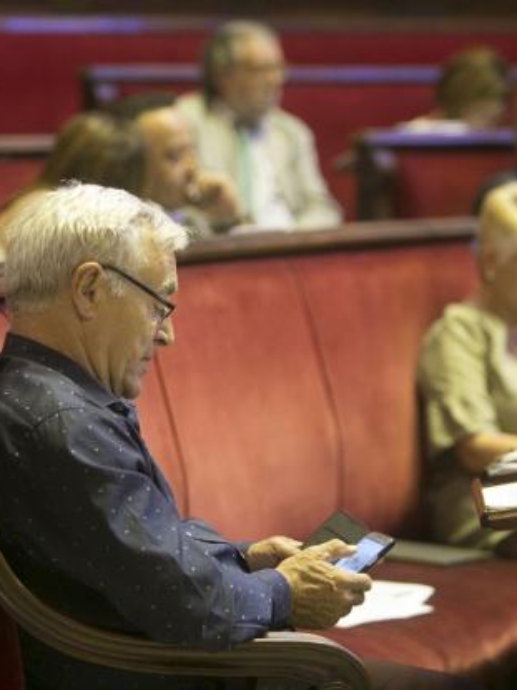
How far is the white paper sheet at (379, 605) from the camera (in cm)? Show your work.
Edges: (336, 623), (433, 607)
True span ≈ 17.3 cm
Span in pixels = √((433 − 336)² + (623 − 607)²) = 98 px
Focal length ≈ 3380 px
Distance = focal length × true span ÷ span in pixels = 3380 × 17.3 ÷ 98 = 596.7 cm
